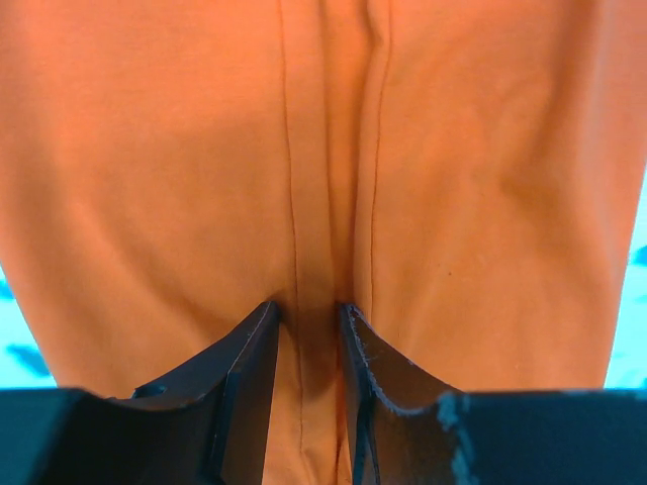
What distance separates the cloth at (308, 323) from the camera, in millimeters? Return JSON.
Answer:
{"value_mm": 144}
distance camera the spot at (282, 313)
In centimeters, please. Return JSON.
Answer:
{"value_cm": 14.3}
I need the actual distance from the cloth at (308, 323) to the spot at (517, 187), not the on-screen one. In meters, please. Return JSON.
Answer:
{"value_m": 0.087}
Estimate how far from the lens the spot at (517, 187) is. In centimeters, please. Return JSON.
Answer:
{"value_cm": 13.5}
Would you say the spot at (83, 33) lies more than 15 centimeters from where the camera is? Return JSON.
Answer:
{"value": false}
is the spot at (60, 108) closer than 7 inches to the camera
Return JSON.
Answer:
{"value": true}
